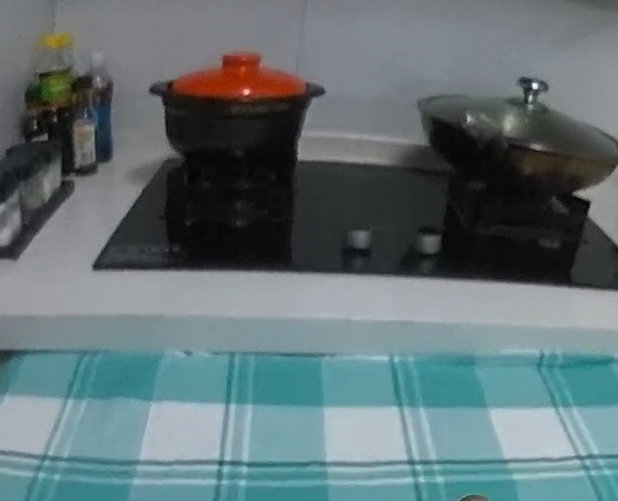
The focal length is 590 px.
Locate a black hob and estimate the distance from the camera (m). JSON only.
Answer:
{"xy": [376, 231], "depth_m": 0.804}

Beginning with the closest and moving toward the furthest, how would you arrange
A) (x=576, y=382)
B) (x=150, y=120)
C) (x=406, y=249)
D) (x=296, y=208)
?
(x=576, y=382) → (x=406, y=249) → (x=296, y=208) → (x=150, y=120)

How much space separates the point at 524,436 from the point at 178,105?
0.597 metres

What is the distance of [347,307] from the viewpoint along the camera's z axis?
0.634 metres

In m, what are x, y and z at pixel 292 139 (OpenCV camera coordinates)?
(-0.028, -0.156, 0.835)

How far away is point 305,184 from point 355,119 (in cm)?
22.8

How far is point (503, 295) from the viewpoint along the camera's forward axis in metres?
0.678

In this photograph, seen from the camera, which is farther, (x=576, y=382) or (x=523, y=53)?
(x=523, y=53)

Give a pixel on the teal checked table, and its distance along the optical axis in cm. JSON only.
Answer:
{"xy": [184, 471], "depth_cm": 48.5}

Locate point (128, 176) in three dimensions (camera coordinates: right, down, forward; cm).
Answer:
(-31.3, -13.5, 98.9)

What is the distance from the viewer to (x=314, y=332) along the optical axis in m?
0.623

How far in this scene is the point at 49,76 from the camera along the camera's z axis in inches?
35.79

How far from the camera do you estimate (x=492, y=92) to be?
1.080 metres

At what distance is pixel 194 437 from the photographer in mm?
524

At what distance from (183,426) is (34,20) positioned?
0.774 meters

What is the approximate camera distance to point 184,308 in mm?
623

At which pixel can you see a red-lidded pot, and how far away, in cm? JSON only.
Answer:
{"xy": [237, 111], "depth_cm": 75.8}

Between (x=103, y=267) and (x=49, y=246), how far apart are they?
0.121 metres

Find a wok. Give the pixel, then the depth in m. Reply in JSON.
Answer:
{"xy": [521, 144], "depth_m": 0.713}

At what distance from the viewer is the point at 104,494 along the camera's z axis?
0.459m

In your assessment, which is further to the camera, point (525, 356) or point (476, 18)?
point (476, 18)
